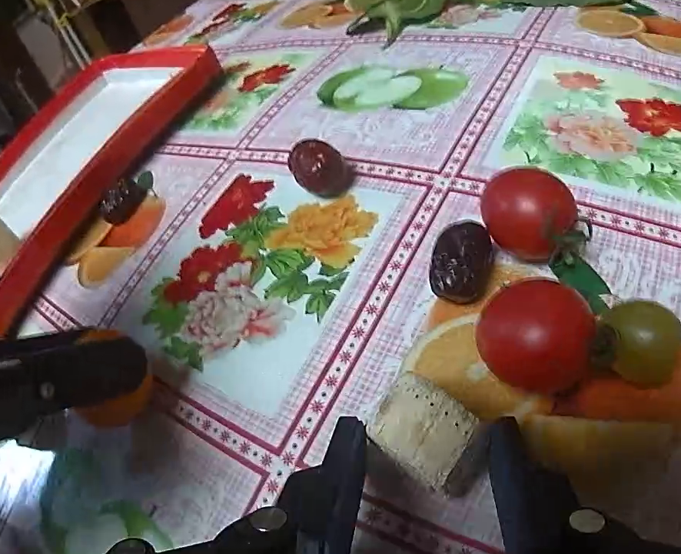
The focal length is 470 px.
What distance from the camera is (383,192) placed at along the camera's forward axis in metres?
0.191

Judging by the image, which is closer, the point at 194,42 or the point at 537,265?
the point at 537,265

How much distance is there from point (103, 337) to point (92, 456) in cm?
5.1

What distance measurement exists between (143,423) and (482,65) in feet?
0.768

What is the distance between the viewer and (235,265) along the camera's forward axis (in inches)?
7.63

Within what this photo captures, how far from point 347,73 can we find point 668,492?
0.853ft

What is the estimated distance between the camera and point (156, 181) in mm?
264

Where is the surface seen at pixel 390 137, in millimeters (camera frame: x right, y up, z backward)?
(21, 65, -211)

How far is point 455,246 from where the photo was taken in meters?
0.143

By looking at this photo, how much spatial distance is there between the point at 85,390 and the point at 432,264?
0.380 ft

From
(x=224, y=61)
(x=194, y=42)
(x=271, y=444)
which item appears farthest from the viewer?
(x=194, y=42)

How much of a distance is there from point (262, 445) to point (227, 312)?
57mm

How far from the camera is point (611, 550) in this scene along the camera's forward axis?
6.0 centimetres

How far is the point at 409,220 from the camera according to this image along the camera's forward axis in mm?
177

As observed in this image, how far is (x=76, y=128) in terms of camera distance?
0.374 metres

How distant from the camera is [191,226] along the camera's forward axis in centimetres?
22.2

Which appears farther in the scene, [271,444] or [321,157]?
[321,157]

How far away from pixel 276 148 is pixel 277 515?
0.630 feet

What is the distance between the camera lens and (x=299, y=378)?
0.499 feet

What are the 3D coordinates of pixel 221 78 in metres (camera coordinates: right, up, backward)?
(-0.093, 0.147, -0.326)

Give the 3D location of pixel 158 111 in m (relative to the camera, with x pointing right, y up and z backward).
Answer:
(-0.120, 0.106, -0.277)

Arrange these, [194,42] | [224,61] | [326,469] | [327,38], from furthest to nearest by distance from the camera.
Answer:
[194,42]
[224,61]
[327,38]
[326,469]

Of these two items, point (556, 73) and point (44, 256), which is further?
point (44, 256)
